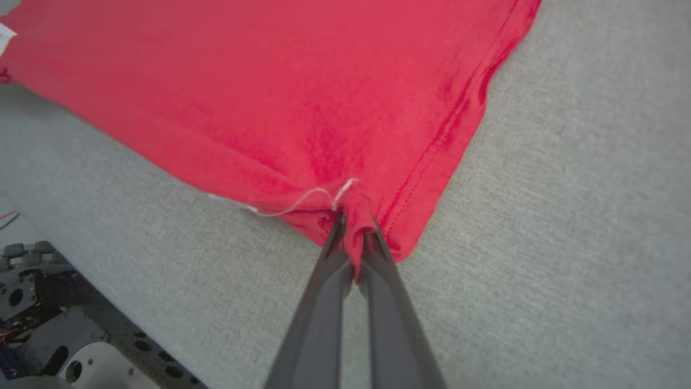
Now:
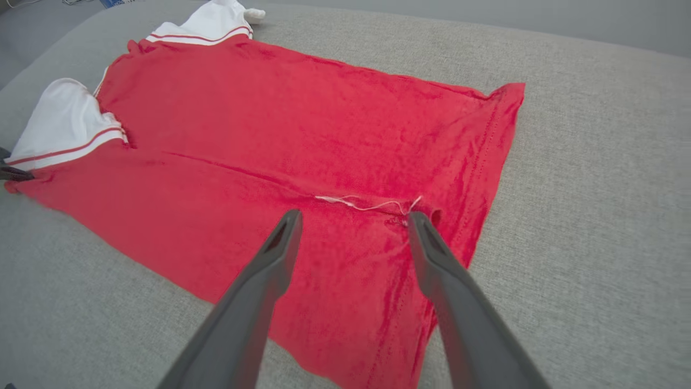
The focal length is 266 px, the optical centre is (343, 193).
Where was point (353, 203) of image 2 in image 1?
moved
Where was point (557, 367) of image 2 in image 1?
[596, 177]
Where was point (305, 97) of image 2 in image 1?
out of view
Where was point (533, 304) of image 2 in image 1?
[577, 123]
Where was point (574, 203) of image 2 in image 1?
[626, 48]
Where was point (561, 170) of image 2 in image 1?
[616, 20]
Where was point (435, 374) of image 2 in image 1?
[472, 172]
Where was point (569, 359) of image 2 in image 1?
[608, 172]
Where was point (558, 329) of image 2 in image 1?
[600, 146]
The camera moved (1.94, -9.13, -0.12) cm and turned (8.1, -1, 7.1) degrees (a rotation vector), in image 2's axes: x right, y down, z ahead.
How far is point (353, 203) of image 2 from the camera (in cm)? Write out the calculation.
In image 1: it moved, so can't triangulate
Depth ≈ 17.5 cm
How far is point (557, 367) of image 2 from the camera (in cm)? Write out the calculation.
In image 1: (596, 177)
Lens distortion: too large to triangulate
Depth ≈ 12.6 cm
